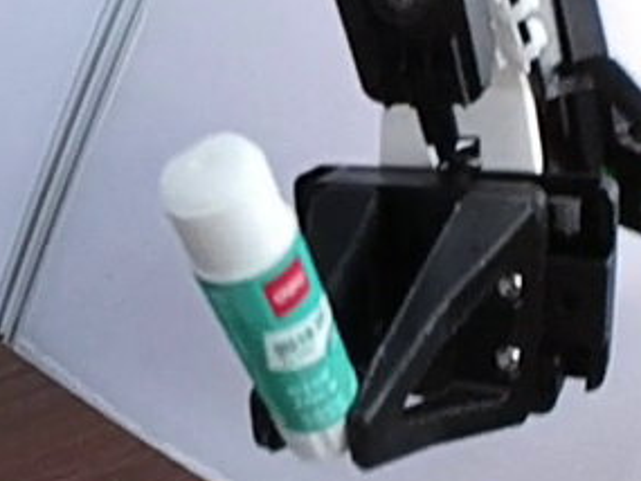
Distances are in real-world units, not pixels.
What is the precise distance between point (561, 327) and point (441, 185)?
0.053m

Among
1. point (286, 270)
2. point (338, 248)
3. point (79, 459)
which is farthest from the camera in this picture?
point (79, 459)

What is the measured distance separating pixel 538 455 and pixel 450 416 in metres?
0.565

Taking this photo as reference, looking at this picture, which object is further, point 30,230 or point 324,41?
point 30,230

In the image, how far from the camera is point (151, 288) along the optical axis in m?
0.792

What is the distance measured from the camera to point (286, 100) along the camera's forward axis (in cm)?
74.4

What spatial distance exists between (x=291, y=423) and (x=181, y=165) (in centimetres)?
5.9

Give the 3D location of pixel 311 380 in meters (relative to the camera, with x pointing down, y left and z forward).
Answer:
(0.025, 0.001, 0.136)

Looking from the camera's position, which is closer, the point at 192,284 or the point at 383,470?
the point at 383,470

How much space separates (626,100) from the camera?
27.4 centimetres

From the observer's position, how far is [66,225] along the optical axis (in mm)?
824

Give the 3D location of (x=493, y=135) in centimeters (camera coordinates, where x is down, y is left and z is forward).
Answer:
(-2.9, -5.0, 21.3)

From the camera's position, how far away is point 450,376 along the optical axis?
19.5 cm

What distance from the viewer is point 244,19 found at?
757mm

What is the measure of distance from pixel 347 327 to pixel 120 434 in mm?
570

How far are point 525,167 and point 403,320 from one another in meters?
0.073

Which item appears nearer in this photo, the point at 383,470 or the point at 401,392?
the point at 401,392

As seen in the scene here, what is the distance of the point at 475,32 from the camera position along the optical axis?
0.181m

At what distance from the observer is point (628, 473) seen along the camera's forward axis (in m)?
0.663

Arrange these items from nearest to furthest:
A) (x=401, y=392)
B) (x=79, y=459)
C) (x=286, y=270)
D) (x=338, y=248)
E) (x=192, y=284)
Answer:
(x=286, y=270) → (x=401, y=392) → (x=338, y=248) → (x=79, y=459) → (x=192, y=284)

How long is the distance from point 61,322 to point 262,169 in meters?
0.778

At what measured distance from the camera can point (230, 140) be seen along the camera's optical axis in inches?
4.45

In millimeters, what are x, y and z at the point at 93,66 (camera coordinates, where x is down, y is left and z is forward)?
(-190, 248, 787)
